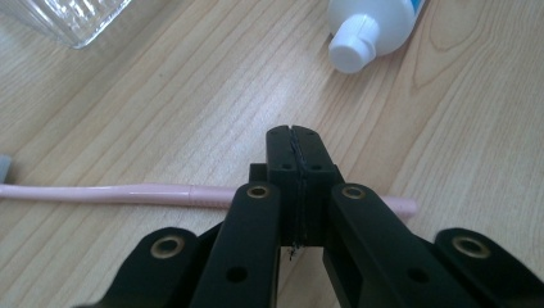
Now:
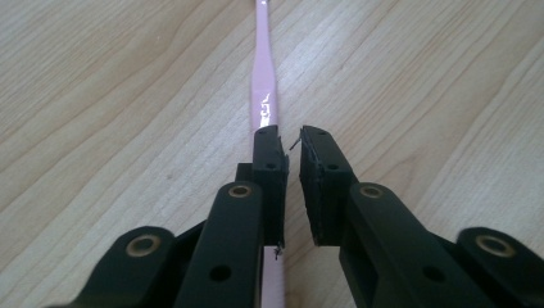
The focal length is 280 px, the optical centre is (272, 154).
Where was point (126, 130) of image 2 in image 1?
out of view
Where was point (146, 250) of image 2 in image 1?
on the gripper
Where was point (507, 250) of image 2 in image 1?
on the gripper
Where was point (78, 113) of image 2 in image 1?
out of view
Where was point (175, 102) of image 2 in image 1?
out of view
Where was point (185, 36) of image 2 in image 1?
out of view
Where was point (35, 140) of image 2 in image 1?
out of view
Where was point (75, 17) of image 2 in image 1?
out of view
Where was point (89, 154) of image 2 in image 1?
out of view
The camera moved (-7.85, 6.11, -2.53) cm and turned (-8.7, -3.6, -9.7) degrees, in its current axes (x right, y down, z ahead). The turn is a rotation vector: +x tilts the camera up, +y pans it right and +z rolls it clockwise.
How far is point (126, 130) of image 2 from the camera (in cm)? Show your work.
Same point in image 1: out of view, so can't triangulate
Depth by eye ≈ 12.9 cm
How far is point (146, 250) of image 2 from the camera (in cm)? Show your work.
Same point in image 1: it moves with the camera, so can't triangulate
Depth by eye ≈ 5.9 cm
